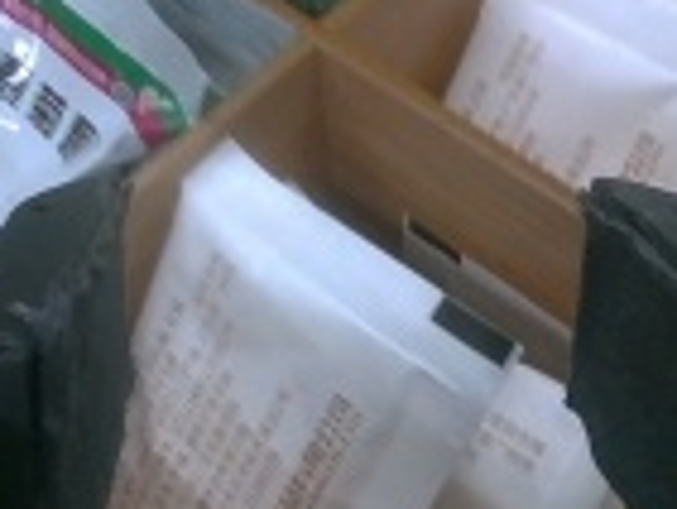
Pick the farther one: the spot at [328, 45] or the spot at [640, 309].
I think the spot at [328, 45].
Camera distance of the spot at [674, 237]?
Approximately 8.7 centimetres.
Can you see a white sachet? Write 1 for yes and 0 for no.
1
